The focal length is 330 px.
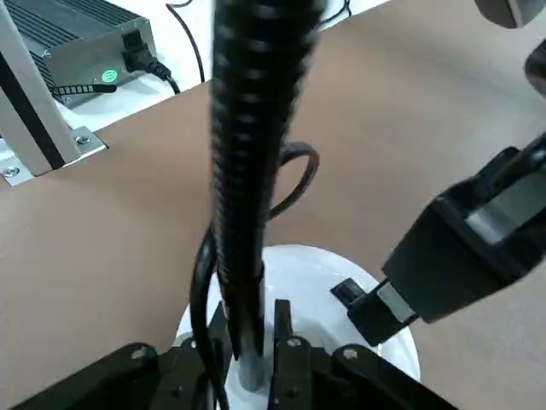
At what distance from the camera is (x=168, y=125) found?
0.325m

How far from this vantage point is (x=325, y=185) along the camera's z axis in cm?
28.8

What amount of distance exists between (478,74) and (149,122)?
419mm

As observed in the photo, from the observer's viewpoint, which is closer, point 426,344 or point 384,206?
point 426,344

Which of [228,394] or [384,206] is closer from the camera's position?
[228,394]

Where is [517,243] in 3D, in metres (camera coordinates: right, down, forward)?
(0.065, 0.009, 0.088)

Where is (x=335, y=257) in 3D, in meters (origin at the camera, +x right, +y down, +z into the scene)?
(0.038, 0.030, 0.208)

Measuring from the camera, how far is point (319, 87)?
38.9 cm

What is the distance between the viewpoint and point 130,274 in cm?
22.2

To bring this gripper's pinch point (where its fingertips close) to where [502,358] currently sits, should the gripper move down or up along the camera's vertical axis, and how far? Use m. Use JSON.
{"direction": "down", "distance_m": 0.041}

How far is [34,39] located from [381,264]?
0.385 metres

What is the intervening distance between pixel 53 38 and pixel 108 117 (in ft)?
0.301

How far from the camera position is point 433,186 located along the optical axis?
0.295 meters

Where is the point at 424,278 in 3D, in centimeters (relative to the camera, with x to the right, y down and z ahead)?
(5.0, 2.3, 10.9)

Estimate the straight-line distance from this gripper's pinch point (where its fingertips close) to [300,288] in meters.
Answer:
0.042

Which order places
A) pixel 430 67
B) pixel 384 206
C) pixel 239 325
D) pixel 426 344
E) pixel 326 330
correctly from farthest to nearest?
pixel 430 67 > pixel 384 206 > pixel 426 344 > pixel 326 330 > pixel 239 325

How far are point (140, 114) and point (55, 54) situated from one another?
9.3 cm

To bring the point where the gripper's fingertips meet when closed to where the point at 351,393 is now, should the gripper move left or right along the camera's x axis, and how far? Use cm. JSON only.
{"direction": "right", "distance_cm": 3.1}

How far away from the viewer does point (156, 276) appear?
22.3 centimetres

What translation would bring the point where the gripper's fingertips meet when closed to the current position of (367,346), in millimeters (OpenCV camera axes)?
(58, 23, 21)

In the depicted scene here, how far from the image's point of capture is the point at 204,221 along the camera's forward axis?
0.834 feet

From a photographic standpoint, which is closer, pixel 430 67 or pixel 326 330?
pixel 326 330

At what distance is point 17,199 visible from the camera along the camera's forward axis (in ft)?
0.833

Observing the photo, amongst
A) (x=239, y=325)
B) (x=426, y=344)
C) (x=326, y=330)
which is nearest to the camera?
(x=239, y=325)

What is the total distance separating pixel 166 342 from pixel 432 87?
1.332ft

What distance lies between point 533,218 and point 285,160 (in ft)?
0.332

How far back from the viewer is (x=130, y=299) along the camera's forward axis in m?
0.211
